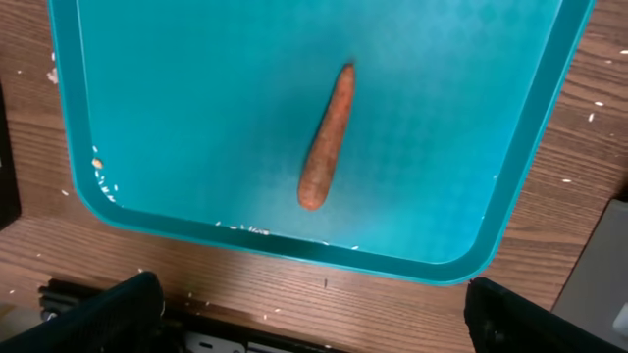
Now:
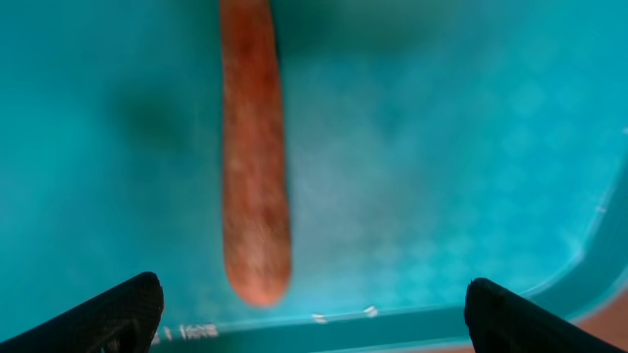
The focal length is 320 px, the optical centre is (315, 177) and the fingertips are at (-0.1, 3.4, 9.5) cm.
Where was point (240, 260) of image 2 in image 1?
[310, 178]
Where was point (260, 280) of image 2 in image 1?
[315, 191]
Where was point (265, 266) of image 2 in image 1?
[319, 184]
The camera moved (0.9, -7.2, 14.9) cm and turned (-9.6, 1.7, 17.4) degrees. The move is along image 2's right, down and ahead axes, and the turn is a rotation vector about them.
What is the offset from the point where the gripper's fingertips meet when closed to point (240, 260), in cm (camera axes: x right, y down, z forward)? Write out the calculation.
Same point in image 1: (310, 178)
Lens distortion: small
Corrected for the turn = (310, 178) rotated by (9.6, -1.7, -17.4) degrees = (293, 128)
Disparity in y = 128 - 260 = -132 px
Pixels from centre = 128 - 177 = -49 px
Depth = (focal length * move down - pixels from centre * move ahead) / disparity = (320 * (-7.2) - (-49) * 14.9) / (-132) = (-2304 - (-730.1)) / (-132) = -1573.9 / (-132) = 11.9 cm
Right of the camera = (x - centre x) * depth / focal length = (240 - 315) * 11.9 / 320 = -2.8 cm
Down from the camera = (y - centre y) * depth / focal length = (260 - 177) * 11.9 / 320 = 3.1 cm
Offset = (right, down, depth) - fingertips = (-2.8, 3.1, 11.9) - (-0.1, 3.4, 9.5) = (-2.7, -0.3, 2.4) cm
Between the fingers? no
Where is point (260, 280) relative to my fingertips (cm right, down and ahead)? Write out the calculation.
Same point in image 1: (315, 191)
Lens distortion: small
Corrected for the turn = (315, 191) rotated by (9.6, -1.7, -17.4) degrees = (302, 139)
Disparity in y = 139 - 280 = -141 px
Pixels from centre = 139 - 177 = -38 px
Depth = (focal length * move down - pixels from centre * move ahead) / disparity = (320 * (-7.2) - (-38) * 14.9) / (-141) = (-2304 - (-566.2)) / (-141) = -1737.8 / (-141) = 12.3 cm
Right of the camera = (x - centre x) * depth / focal length = (260 - 315) * 12.3 / 320 = -2.1 cm
Down from the camera = (y - centre y) * depth / focal length = (280 - 177) * 12.3 / 320 = 4.0 cm
Offset = (right, down, depth) - fingertips = (-2.1, 4.0, 12.3) - (-0.1, 3.4, 9.5) = (-2.0, 0.6, 2.8) cm
Between the fingers? no
